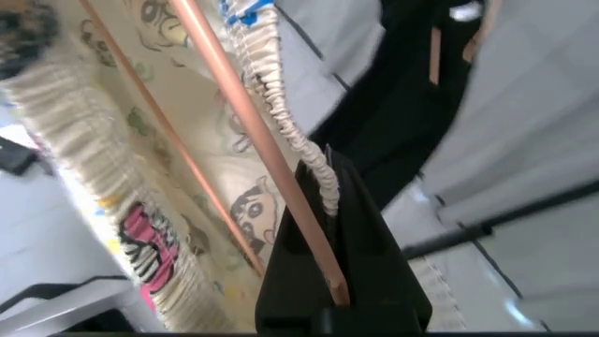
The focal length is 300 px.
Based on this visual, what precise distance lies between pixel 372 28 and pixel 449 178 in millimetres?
762

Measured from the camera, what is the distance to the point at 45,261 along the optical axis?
0.935 meters

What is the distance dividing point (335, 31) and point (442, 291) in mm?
1211

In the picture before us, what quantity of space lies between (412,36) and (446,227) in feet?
3.846

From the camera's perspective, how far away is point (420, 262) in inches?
32.14

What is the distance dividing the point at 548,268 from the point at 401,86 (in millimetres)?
1215

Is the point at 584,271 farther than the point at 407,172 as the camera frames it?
Yes

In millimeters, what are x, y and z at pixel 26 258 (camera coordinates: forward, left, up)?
(926, 843, -286)

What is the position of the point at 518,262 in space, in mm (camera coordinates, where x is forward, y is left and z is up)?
(1290, -951, -414)

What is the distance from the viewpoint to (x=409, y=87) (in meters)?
0.461

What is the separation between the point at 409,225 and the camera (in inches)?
53.61

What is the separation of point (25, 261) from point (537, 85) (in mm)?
1671

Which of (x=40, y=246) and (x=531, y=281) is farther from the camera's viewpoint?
(x=531, y=281)

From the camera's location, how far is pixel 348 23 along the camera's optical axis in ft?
4.602

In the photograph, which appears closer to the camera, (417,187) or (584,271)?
(584,271)

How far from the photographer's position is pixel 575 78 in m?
0.843

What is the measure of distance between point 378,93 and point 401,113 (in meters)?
0.105

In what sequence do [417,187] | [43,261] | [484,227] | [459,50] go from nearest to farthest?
[459,50], [484,227], [43,261], [417,187]

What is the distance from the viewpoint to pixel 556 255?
1.143m

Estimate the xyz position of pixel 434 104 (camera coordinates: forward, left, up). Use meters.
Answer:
(0.394, -0.179, 0.082)

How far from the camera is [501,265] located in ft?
4.480

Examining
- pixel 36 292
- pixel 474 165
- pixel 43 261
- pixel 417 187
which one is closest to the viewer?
pixel 36 292

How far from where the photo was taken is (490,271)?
4.575 feet
